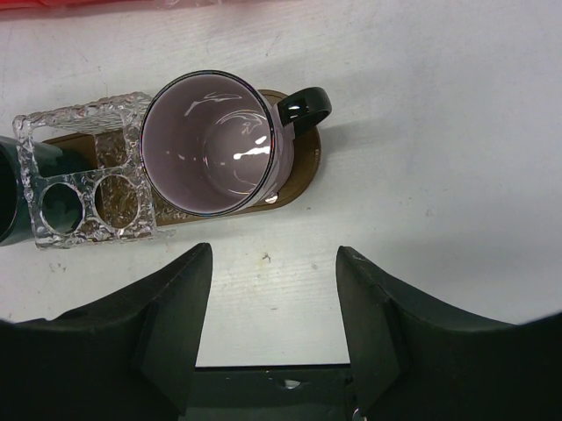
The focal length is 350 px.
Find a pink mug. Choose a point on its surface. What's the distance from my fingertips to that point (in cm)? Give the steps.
Where the fingertips would meet: pixel (272, 252), depth: about 14.9 cm
Pink mug: pixel (211, 140), depth: about 28.3 cm
Forward = object depth - fingertip depth = 28.3 - 14.9 = 13.4 cm
Right of the fingertips: about -5.3 cm
Down from the fingertips: about -7.5 cm
Distance = sqrt(forward^2 + right^2 + down^2) = sqrt(13.4^2 + (-5.3)^2 + (-7.5)^2) = 16.2 cm
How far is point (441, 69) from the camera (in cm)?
27.9
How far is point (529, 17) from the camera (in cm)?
26.2
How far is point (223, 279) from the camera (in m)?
0.334
